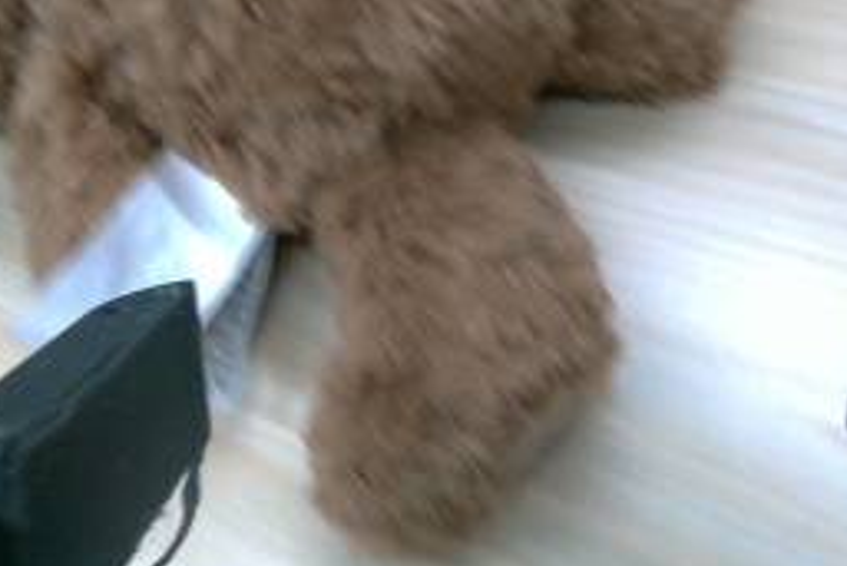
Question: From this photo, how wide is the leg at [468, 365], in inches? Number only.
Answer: 2.5

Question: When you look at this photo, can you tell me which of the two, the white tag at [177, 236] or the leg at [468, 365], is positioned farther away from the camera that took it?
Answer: white tag

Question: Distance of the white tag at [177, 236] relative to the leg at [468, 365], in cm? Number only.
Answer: 9.3

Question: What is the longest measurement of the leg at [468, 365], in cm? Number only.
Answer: 9.8

